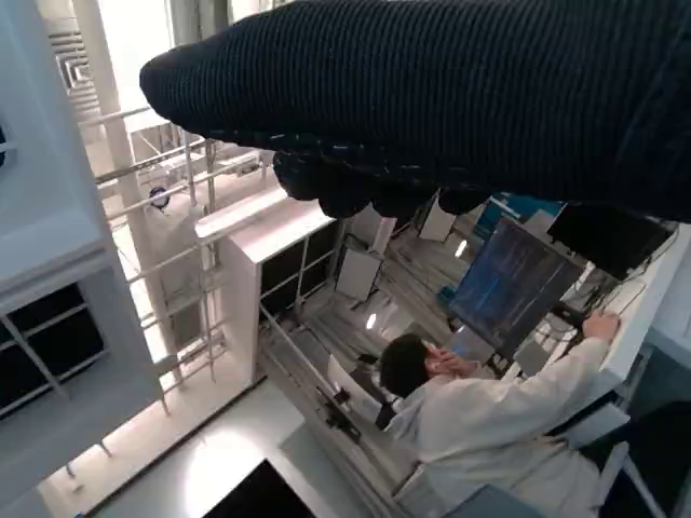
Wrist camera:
Input: Given 0.11m, is the point at <258, 66> nearer the camera than that?
Output: Yes
Input: How far from the camera would you say the point at <565, 112> is, in m? Tell me briefly.
Output: Roughly 0.056m from the viewpoint.
Input: Which object, the point at <525, 107> or the point at <448, 476>, has more distance to the camera? Tell me briefly.
Output: I'd go with the point at <448, 476>.
Input: how far away is the point at <410, 421> from the camera in this shot
(in m) Tell me briefly.
Output: It's roughly 1.206m from the lens.
Input: what is distance between the point at <565, 112> and the point at <392, 30>
(in m) Tell me briefly.
Output: Around 0.027m, point to point.
Input: does the camera sit more than 0.039m from the point at <543, 67>
Output: Yes
